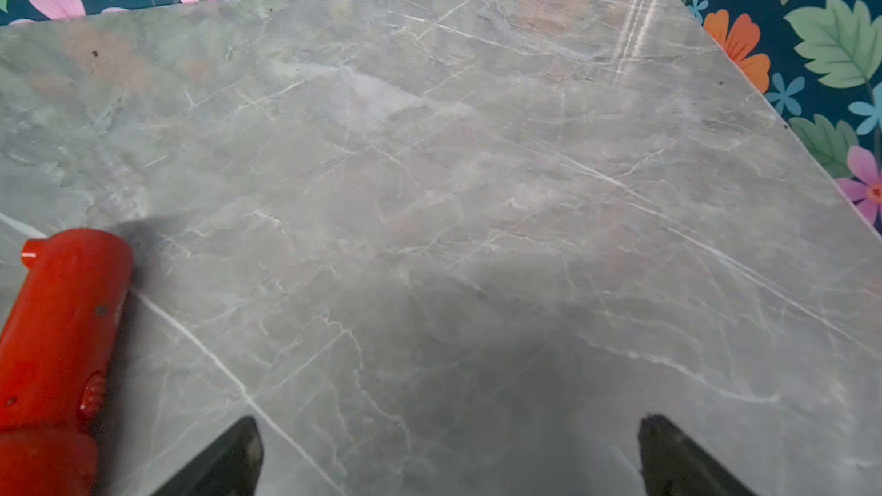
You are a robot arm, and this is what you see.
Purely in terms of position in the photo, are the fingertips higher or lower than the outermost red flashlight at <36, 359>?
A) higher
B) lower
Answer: B) lower
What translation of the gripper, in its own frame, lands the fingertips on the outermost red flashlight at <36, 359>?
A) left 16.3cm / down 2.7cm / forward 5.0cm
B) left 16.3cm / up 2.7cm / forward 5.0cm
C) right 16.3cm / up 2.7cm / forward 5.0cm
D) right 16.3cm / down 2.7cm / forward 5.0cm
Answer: A) left 16.3cm / down 2.7cm / forward 5.0cm
